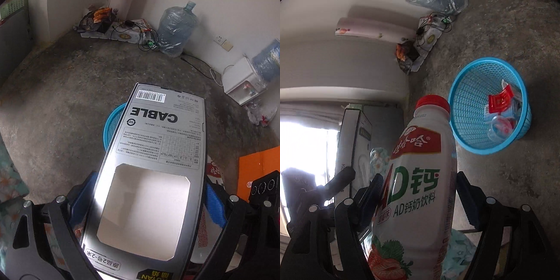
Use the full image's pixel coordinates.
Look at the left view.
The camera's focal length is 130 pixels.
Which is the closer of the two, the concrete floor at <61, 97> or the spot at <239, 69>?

the concrete floor at <61, 97>

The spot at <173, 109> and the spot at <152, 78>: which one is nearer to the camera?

the spot at <173, 109>

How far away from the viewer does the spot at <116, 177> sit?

0.093m

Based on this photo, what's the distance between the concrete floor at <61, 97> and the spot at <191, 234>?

0.737m

